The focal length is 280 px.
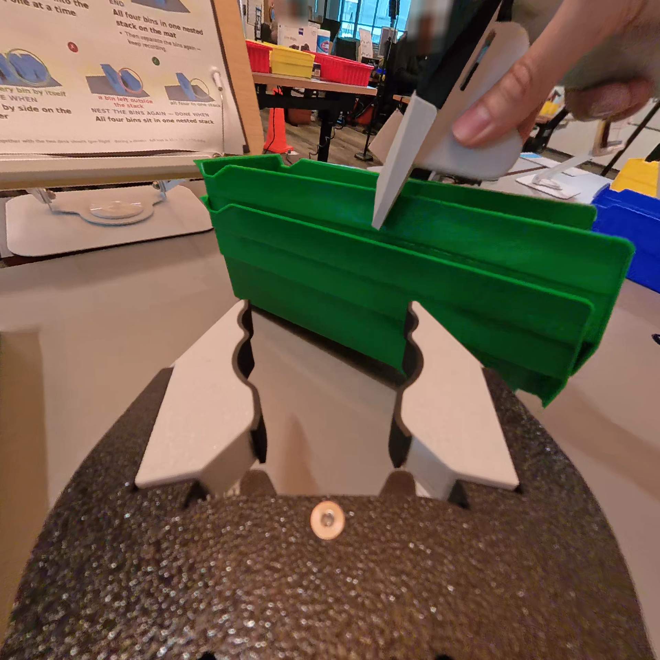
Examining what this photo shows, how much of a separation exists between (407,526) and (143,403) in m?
0.073

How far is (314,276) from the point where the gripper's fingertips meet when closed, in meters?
0.075

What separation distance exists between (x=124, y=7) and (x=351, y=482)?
0.451m

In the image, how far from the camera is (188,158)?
292 millimetres

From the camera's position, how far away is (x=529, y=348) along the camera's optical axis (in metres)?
0.156

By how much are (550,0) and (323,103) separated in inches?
81.09

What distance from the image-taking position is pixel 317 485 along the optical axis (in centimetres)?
19.1

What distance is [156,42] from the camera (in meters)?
0.269

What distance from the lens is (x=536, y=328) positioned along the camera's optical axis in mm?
148

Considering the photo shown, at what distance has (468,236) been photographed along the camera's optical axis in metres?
0.154

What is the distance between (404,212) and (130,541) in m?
0.180

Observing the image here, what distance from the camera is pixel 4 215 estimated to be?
34.9 cm

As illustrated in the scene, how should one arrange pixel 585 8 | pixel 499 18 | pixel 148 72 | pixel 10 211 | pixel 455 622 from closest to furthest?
pixel 455 622
pixel 585 8
pixel 499 18
pixel 148 72
pixel 10 211

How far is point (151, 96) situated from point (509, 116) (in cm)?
32.7

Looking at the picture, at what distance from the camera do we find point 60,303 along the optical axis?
0.266 meters

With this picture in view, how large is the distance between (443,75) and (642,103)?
0.314ft

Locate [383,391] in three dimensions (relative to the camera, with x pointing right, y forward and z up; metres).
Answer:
(0.049, 0.253, -0.056)

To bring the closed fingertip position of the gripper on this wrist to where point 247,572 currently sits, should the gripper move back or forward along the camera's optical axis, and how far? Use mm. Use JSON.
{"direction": "back", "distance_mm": 109}

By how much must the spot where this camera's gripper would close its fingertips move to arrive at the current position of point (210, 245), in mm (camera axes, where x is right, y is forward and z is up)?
(-161, 222, 99)

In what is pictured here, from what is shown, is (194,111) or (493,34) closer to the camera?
(493,34)

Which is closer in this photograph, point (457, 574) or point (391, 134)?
point (457, 574)

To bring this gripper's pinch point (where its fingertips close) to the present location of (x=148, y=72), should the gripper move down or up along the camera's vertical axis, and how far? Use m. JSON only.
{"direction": "up", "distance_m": 0.237}

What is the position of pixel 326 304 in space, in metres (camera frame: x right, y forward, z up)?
(-0.003, 0.232, 0.022)

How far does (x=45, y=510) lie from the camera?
160 millimetres

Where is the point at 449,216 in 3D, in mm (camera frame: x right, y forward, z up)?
(67, 155, 64)

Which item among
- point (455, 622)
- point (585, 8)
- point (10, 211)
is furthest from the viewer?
point (10, 211)
